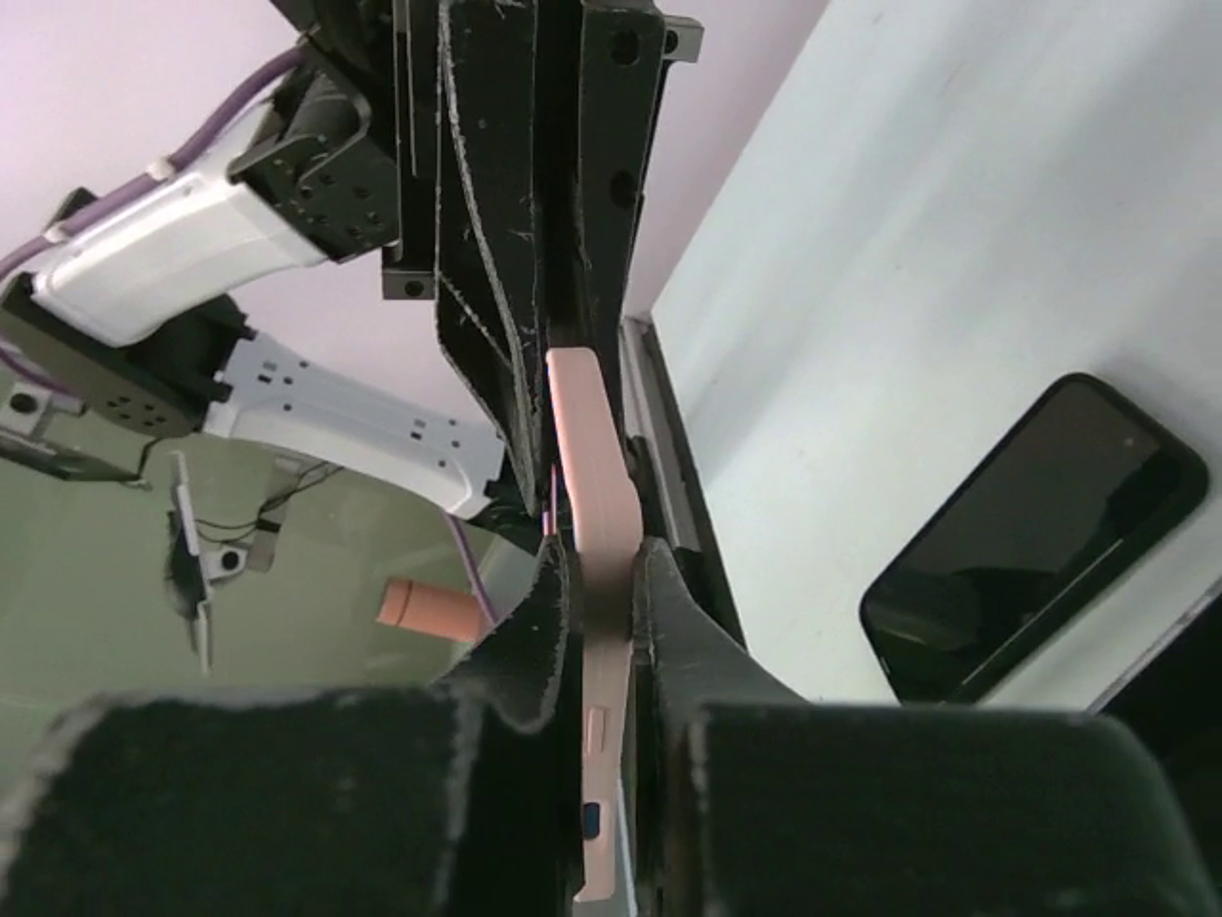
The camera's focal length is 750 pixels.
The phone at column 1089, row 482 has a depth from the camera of 11.0 inches.
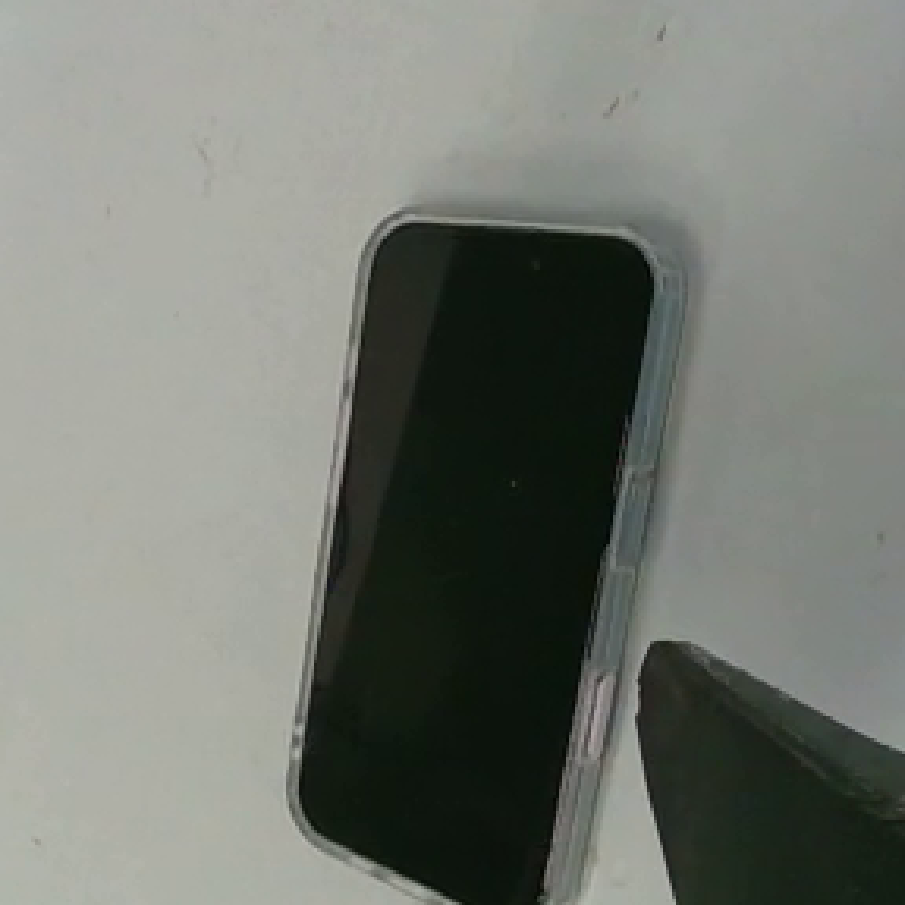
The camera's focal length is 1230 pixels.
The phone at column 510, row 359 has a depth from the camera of 10.1 inches.
